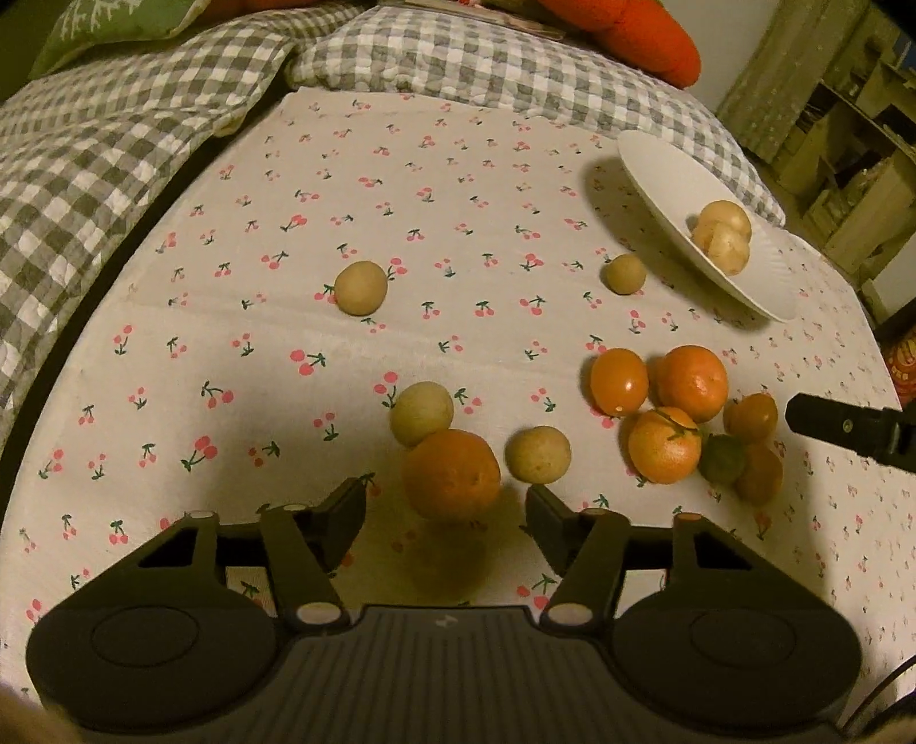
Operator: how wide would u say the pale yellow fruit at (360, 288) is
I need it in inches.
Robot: 1.0 inches, roughly.
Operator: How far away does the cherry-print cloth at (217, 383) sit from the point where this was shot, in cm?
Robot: 18.5 centimeters, roughly.
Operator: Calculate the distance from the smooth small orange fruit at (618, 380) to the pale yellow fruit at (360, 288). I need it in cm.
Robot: Roughly 13.5 centimeters in a straight line.
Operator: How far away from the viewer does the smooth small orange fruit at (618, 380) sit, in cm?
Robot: Roughly 19.8 centimeters from the viewpoint.
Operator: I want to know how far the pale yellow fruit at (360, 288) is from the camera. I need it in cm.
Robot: Approximately 20.3 centimeters.
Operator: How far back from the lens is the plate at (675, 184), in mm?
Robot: About 327 millimeters.
